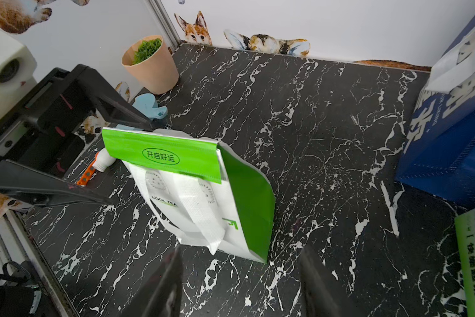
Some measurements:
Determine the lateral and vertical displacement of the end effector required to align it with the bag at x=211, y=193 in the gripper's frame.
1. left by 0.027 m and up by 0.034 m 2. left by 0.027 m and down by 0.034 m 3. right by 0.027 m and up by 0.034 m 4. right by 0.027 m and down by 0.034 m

2. left by 0.027 m and down by 0.034 m

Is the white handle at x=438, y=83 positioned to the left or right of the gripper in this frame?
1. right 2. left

1. right

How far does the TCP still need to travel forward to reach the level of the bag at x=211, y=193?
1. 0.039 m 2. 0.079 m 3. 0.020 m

2. 0.079 m

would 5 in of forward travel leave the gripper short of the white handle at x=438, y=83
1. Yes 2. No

1. Yes

